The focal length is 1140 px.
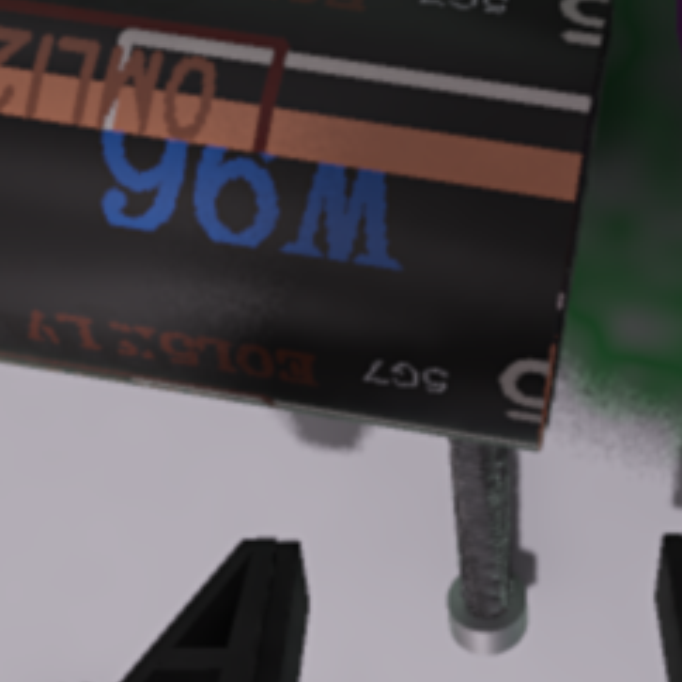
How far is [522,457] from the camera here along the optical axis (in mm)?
121

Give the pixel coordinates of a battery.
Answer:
(159,150)

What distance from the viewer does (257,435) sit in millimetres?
129

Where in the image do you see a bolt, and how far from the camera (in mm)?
(483,553), 121 mm

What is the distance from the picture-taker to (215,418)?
129 mm

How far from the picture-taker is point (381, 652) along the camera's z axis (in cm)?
15.3

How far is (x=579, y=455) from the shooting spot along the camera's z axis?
118 millimetres

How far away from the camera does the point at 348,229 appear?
6.6 cm
